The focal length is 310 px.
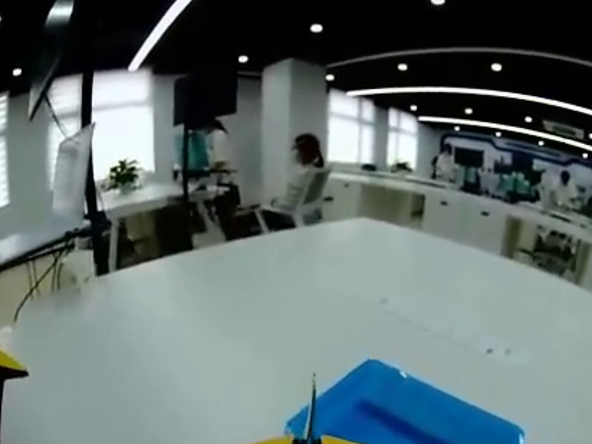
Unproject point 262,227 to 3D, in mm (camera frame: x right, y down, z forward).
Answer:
(-259, 42, 2339)

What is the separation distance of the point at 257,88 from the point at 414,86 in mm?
2660

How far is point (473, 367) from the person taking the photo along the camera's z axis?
30.9cm

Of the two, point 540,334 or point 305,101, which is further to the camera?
point 305,101

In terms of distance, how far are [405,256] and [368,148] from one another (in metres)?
5.626

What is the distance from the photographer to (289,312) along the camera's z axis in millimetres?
452

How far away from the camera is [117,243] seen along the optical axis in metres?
1.864

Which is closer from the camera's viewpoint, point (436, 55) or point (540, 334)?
point (540, 334)

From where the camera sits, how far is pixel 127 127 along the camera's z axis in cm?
394.7

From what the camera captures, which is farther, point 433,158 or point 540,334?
point 433,158

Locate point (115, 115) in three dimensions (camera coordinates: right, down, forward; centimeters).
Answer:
(-263.0, -174.0, 380.0)

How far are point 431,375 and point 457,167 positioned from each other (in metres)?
5.656

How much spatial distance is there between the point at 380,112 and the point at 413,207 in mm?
2906

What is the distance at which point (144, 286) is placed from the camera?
0.538 metres

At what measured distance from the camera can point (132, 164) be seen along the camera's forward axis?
9.815 feet

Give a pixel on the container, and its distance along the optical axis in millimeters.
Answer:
[415,441], 205 millimeters

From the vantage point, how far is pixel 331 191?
11.814 feet

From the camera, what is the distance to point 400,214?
379.7 centimetres
